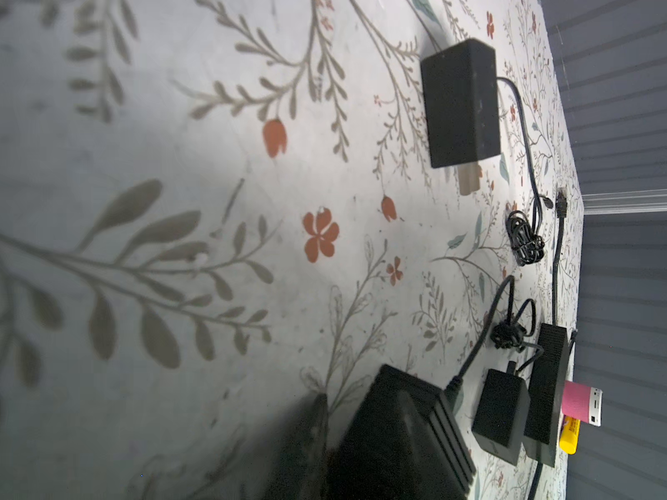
Estimate the distance between the camera and the point at (182, 446). [cm]
It's 7.1 cm away.

depth from camera for the point at (336, 371)
[cm]
I'd estimate 10.3 cm.

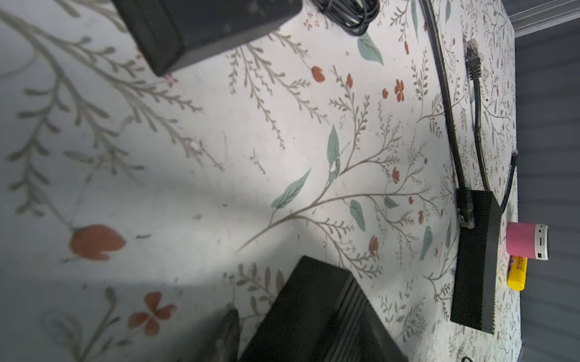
Estimate the distance between the camera and the point at (55, 187). [cm]
It's 6.7 cm away.

depth from camera for the point at (111, 202)
[cm]
I'd estimate 7.4 cm.

